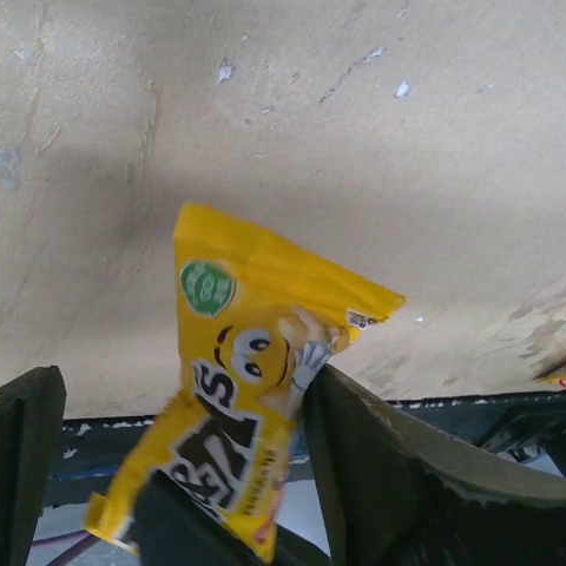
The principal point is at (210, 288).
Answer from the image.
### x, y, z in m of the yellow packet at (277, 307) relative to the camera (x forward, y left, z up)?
(0.130, -0.017, -0.005)

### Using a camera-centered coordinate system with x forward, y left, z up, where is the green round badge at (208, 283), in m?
(0.133, 0.001, 0.001)

